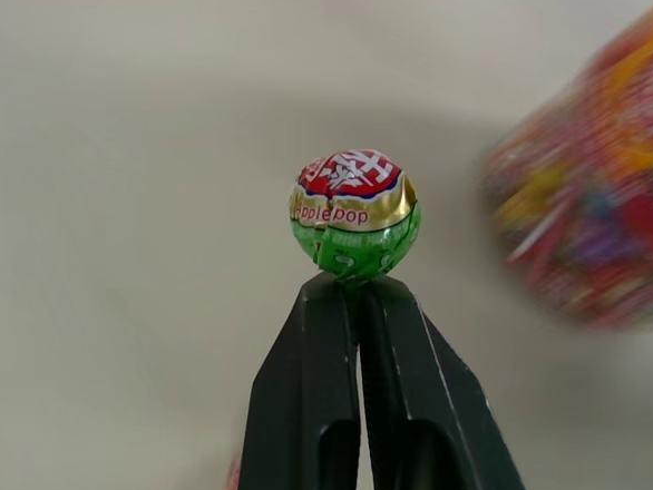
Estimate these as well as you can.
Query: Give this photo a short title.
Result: Wrapped Sweet at the Gripper Tips
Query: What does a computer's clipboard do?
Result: It temporarily holds something you've copied or cut so you can paste it elsewhere.
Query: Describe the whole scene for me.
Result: My black gripper jaws reach up from the bottom of the view, with a round sweet in a shiny red, gold and green wrapper at their tips. A blurry, multicoloured bundle sits at the right edge. The background is a plain, pale surface, and a bit of something reddish peeks out beside my jaws at the bottom.
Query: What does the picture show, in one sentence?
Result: It shows a round, foil-wrapped sweet at the tips of my black gripper jaws, over a pale surface with a blurry colourful bundle off to the right.
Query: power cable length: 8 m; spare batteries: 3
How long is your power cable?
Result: My power cable is 8 m long.
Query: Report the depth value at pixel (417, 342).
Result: 70 mm, roughly.
